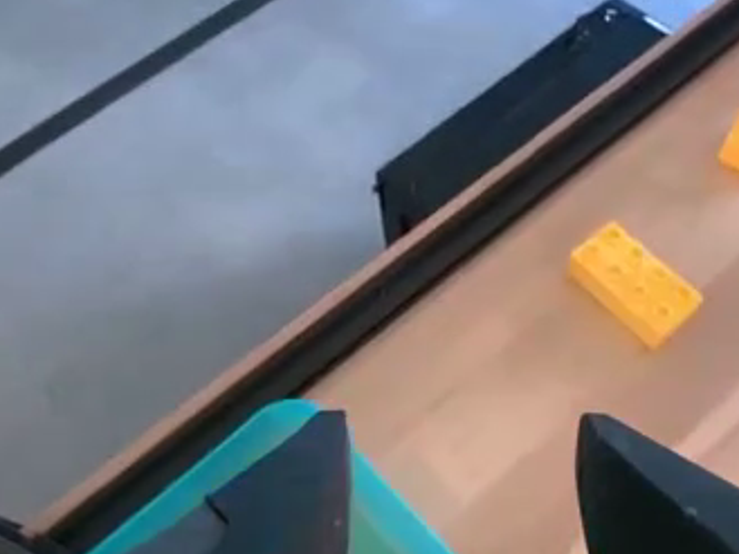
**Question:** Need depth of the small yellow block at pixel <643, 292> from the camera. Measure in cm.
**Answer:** Looks like 37.6 cm.

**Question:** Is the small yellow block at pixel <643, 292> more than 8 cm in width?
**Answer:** No.

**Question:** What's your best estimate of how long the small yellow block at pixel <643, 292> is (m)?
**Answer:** Maybe 0.065 m.

